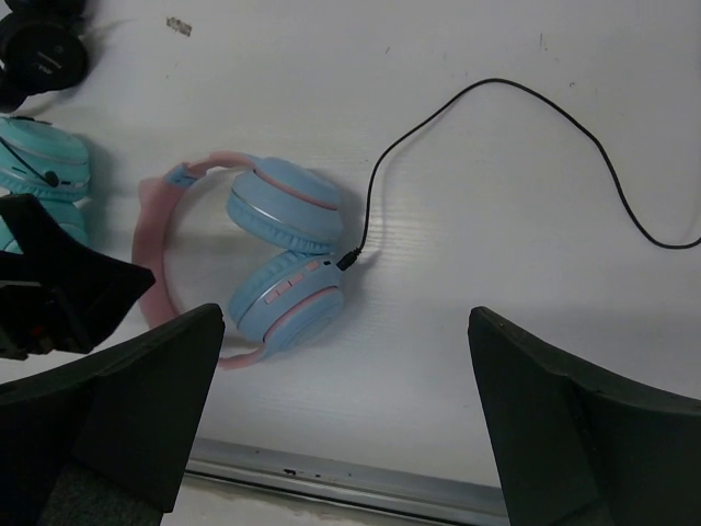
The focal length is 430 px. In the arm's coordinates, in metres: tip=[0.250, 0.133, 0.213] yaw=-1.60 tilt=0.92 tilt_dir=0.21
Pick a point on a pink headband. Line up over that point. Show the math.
Pink headband: pixel (159, 194)
Going straight down, the gripper lands at: (430, 288)
Gap right in the image ≈ -0.234 m
Gap up in the image ≈ 0.081 m
Image right, in the arm's axes = (cos(yaw), sin(yaw)) = (cos(-1.60), sin(-1.60)) = (-0.029, -1.000)
Image up, in the arm's axes = (-sin(yaw), cos(yaw)) = (1.000, -0.029)
Move = gap right × image right + gap up × image up = -0.234 × (-0.029, -1.000) + 0.081 × (1.000, -0.029) = (0.088, 0.232) m
New position = tip + move = (0.250, 0.133) + (0.088, 0.232) = (0.338, 0.365) m
Distance to move = √(0.088² + 0.232²) = 0.248 m
Already lined up (within 0.02 m)? 0.248 ≥ 0.02, so no
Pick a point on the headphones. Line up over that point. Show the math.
Headphones: pixel (42, 49)
Going straight down, the gripper lands at: (430, 288)
Gap right in the image ≈ -0.342 m
Gap up in the image ≈ 0.214 m
Image right, in the arm's axes = (cos(yaw), sin(yaw)) = (cos(-1.60), sin(-1.60)) = (-0.029, -1.000)
Image up, in the arm's axes = (-sin(yaw), cos(yaw)) = (1.000, -0.029)
Move = gap right × image right + gap up × image up = -0.342 × (-0.029, -1.000) + 0.214 × (1.000, -0.029) = (0.224, 0.336) m
New position = tip + move = (0.250, 0.133) + (0.224, 0.336) = (0.474, 0.469) m
Distance to move = √(0.224² + 0.336²) = 0.404 m
Already lined up (within 0.02 m)? 0.404 ≥ 0.02, so no
